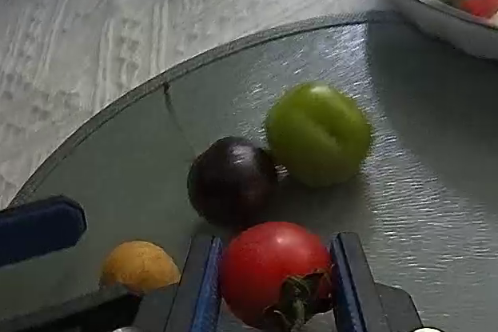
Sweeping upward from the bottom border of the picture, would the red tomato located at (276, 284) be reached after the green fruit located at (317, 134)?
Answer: no
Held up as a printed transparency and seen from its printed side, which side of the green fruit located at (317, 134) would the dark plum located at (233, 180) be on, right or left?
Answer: left
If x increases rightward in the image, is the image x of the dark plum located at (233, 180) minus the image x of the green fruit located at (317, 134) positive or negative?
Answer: negative
